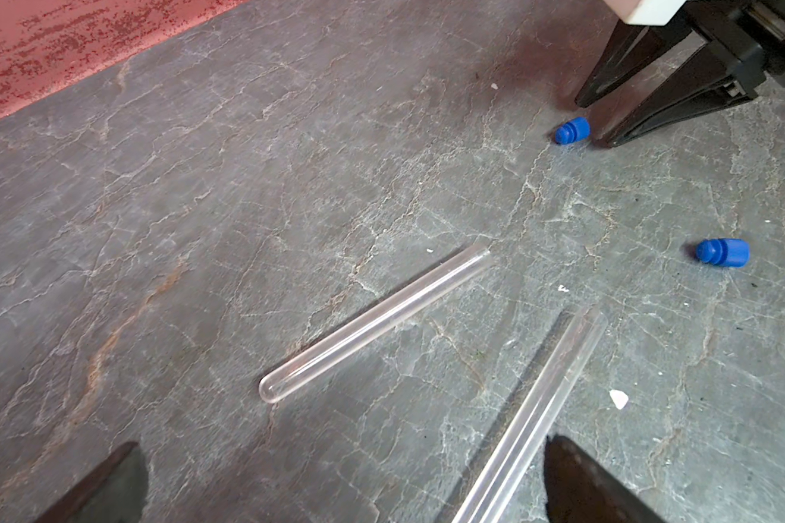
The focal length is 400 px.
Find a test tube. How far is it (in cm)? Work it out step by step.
Pixel: (465, 262)
Edge pixels: (260, 395), (488, 249)
Size in the image = sqrt((488 - 260)^2 + (395 - 249)^2) = 271 px
Actual size: about 15.7 cm
Depth = focal length * actual size / size in the image = 400 * 15.7 / 271 = 23.2 cm
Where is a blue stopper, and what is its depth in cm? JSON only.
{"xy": [727, 253], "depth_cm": 23.4}
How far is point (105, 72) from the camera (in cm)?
39.3
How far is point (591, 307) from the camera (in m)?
0.234
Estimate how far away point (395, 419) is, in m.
0.206
